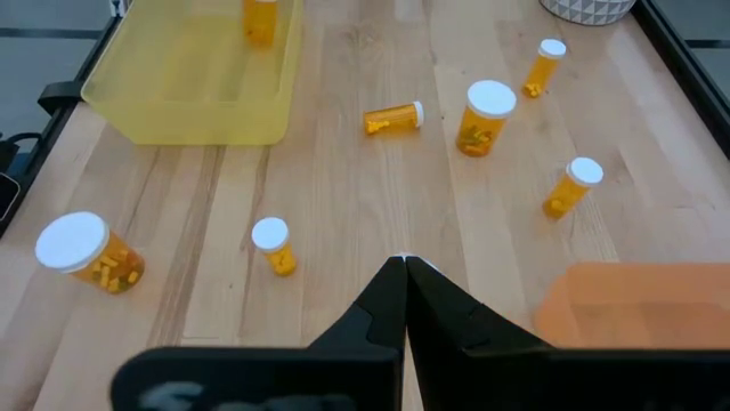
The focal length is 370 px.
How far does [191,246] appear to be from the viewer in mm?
330

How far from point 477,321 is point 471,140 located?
0.33m

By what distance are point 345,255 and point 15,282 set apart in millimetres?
280

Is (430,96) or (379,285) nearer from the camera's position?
(379,285)

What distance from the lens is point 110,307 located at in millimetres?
301

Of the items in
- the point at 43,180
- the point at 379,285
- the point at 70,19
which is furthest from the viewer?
the point at 70,19

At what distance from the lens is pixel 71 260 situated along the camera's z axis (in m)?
0.25

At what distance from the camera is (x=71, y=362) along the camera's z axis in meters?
0.28

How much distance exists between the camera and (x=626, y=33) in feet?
1.65

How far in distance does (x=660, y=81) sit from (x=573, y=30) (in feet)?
0.43

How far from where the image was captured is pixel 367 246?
1.090ft

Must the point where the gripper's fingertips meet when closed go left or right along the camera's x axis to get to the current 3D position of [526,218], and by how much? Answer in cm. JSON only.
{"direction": "right", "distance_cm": 14.0}

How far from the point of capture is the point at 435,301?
0.248 feet

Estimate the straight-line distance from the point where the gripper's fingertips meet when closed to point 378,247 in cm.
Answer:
22.3

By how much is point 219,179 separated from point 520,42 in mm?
417

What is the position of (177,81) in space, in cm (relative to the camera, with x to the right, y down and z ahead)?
(-22.7, -15.0, 44.0)

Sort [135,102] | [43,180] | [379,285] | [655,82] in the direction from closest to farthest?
[379,285]
[135,102]
[43,180]
[655,82]

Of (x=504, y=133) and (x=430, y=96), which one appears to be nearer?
(x=504, y=133)

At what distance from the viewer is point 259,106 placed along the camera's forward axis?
1.112 ft

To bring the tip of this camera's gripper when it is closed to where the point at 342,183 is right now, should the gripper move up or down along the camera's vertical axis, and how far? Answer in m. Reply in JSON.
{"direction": "up", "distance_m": 0.042}

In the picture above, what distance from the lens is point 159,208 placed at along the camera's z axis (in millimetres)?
350

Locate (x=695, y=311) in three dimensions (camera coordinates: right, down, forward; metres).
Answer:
(0.272, 0.086, 0.304)

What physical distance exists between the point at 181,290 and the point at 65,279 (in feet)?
0.34

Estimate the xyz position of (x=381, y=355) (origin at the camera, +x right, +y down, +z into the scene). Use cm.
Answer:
(0.1, 1.4, 3.5)

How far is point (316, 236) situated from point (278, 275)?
0.157 ft

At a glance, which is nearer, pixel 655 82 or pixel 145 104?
pixel 145 104

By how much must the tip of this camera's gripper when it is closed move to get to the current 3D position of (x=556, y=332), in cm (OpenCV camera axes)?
(12.8, 7.3, 16.1)
